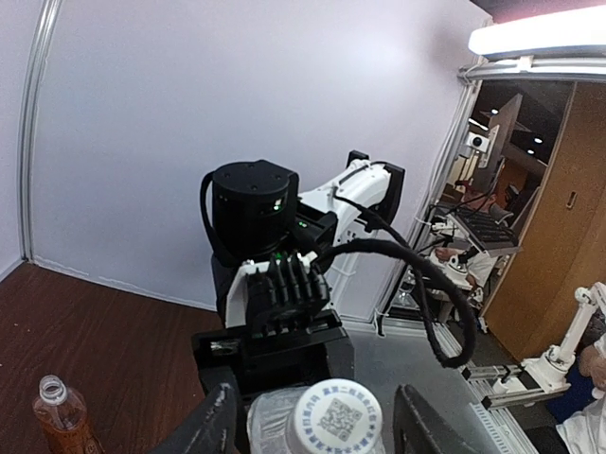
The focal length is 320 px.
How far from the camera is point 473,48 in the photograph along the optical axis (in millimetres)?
525

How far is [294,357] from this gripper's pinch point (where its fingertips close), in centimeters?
10.2

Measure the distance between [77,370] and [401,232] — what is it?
787 millimetres

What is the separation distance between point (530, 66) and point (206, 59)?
64.0cm

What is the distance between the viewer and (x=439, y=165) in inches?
28.71

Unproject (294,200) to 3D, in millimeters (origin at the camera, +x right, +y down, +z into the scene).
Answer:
(-14, -29, 258)

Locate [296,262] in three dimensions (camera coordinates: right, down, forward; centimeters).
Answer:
(-0.7, 1.1, 14.1)

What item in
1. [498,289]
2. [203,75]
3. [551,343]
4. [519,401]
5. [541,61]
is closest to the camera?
[541,61]

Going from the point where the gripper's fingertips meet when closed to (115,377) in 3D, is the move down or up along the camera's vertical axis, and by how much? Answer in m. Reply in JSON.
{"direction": "down", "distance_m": 0.196}

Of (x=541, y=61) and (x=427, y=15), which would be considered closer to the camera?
(x=541, y=61)

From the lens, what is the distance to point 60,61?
0.507 meters

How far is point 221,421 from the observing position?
0.078 m

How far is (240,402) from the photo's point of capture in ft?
0.519

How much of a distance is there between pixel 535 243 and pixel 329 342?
2912mm

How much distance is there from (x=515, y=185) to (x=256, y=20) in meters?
3.738

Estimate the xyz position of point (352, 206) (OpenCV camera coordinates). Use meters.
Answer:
(0.050, -0.037, 0.390)

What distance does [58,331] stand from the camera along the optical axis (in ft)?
1.567

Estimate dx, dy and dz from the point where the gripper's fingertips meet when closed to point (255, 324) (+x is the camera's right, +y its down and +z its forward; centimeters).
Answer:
(-2.9, -1.0, 5.6)

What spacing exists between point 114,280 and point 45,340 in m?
0.287

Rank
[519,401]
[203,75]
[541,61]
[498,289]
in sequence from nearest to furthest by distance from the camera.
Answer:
[541,61], [203,75], [519,401], [498,289]

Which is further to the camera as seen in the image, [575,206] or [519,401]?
[575,206]

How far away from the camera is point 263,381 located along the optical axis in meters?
0.191

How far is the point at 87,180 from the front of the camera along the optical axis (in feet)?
2.058

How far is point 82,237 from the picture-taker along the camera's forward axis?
673 millimetres

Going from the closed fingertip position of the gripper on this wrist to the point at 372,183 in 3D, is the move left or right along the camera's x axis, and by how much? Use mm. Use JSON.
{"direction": "right", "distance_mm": 82}

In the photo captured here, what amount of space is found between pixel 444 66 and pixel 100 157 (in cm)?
84.0
